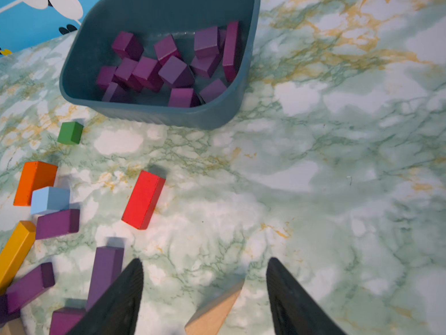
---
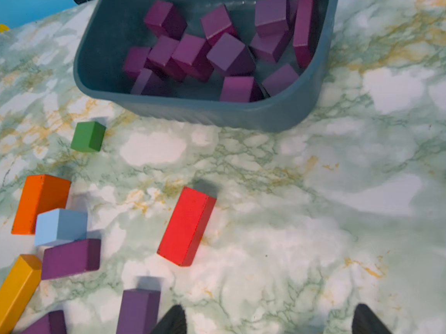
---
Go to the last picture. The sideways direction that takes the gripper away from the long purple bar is right.
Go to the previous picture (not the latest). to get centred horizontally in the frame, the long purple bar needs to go right.
